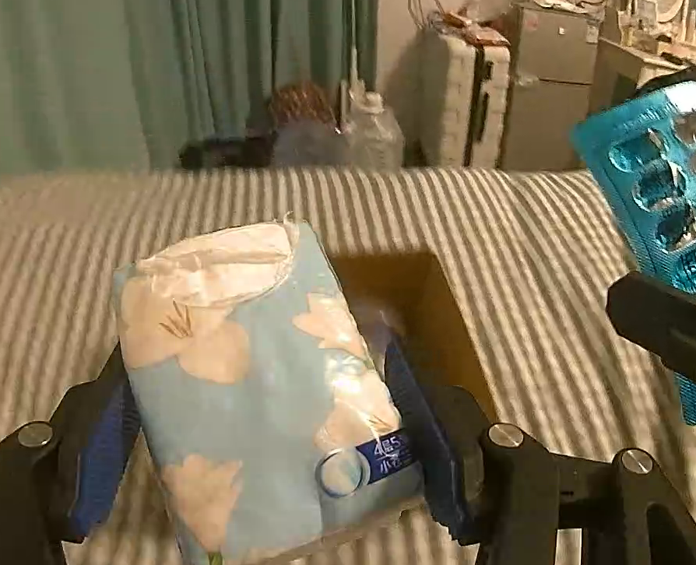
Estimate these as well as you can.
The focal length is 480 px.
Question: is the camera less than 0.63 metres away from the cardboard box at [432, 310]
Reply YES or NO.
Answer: YES.

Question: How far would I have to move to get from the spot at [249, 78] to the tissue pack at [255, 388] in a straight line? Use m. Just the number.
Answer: 2.233

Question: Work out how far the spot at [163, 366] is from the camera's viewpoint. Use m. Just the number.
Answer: 0.088

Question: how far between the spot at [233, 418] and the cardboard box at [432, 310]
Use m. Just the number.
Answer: 0.310

